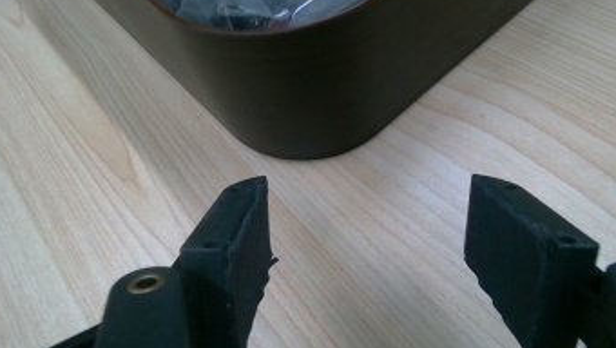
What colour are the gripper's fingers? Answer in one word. Black
From where the camera is, is the spot at (558,318) the more distant one compared to the spot at (102,196)? Return a boolean. false
Let me know the depth of the spot at (292,341). ~0.123 m
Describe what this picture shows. A dark container with a rounded corner and clear plastic inside sits on a light wood-grain surface, with two black gripper fingers in front of it.
Work out how far the point at (332,75) is from the camera's viewpoint. ~0.116 m
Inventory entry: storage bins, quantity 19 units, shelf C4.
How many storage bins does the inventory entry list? The entry lists 19 units of storage bins.
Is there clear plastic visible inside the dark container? Yes, there is.
